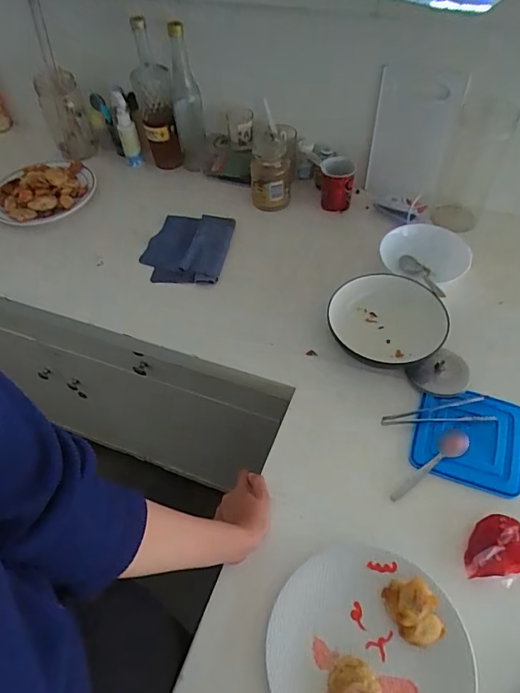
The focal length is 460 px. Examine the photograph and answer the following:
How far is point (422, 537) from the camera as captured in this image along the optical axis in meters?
0.53

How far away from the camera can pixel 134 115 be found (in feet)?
3.02

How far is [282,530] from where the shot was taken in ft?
1.82

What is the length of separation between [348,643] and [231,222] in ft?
2.20

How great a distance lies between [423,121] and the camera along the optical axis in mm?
913

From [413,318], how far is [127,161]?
710 millimetres

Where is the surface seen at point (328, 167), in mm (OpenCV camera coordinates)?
(128, -335, 862)

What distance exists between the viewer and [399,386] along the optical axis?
2.175 ft

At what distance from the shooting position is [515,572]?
1.655 ft

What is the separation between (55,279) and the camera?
0.80 metres

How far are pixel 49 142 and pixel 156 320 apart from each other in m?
0.61

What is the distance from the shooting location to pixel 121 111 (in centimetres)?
92.8

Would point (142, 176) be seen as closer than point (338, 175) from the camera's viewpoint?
No

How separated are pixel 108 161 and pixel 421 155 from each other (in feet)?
2.27

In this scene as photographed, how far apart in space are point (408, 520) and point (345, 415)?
0.16 m

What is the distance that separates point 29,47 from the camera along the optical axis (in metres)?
0.94

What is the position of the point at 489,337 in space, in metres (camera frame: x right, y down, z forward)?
(0.343, -0.013, 0.687)

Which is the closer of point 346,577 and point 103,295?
point 346,577

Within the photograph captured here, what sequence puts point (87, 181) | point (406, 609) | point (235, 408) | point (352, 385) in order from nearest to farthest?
point (406, 609), point (352, 385), point (235, 408), point (87, 181)

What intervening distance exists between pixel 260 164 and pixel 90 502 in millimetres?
700

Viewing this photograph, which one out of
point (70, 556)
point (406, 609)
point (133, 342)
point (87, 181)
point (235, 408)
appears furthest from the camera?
point (87, 181)

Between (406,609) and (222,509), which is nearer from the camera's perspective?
(406,609)

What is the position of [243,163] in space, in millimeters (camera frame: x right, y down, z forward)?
(-33, -358, 901)
